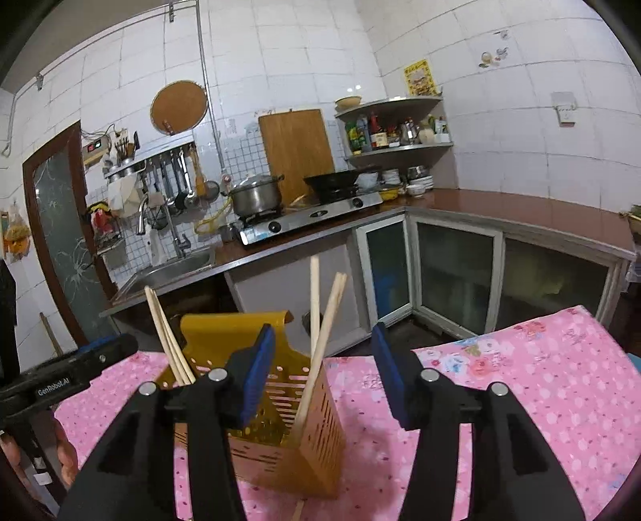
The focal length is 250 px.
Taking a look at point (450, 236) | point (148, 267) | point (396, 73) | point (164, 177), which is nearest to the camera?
point (450, 236)

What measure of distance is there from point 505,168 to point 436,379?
1.53m

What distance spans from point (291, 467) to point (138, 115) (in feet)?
5.74

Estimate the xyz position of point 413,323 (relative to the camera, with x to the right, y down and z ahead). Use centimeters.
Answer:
(57.7, 37.9, 144.6)

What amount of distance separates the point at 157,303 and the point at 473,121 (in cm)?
166.7

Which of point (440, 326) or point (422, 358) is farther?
point (440, 326)

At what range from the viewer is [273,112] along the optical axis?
4.421 ft

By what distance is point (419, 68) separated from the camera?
48.24 inches

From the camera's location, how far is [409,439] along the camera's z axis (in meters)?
0.20

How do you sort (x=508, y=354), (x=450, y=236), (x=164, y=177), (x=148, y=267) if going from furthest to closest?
(x=148, y=267), (x=164, y=177), (x=450, y=236), (x=508, y=354)

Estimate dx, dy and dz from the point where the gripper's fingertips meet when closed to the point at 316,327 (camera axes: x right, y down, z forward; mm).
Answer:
(-4, 6, 32)

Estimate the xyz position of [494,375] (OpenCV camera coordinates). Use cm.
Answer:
(21.7, 14.1, 22.9)

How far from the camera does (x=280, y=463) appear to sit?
0.12 metres

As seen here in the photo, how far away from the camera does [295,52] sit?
50.00 inches

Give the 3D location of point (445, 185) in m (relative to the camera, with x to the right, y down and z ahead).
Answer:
(0.874, -0.550, 1.526)

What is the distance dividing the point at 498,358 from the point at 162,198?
1419 millimetres

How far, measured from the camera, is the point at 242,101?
1249 millimetres

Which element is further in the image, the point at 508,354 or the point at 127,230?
the point at 127,230

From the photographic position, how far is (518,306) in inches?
29.91

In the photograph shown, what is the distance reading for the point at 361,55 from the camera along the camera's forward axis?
4.775 feet

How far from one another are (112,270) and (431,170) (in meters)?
2.29

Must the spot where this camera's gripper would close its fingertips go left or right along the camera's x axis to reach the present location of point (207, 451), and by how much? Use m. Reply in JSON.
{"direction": "left", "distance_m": 0.030}

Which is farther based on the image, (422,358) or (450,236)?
(450,236)

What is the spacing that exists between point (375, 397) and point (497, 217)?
83.2 cm

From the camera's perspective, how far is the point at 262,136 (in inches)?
53.66

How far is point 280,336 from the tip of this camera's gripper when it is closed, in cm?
5.6

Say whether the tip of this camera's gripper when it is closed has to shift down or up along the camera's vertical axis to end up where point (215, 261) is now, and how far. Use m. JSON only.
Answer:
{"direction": "up", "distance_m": 0.042}
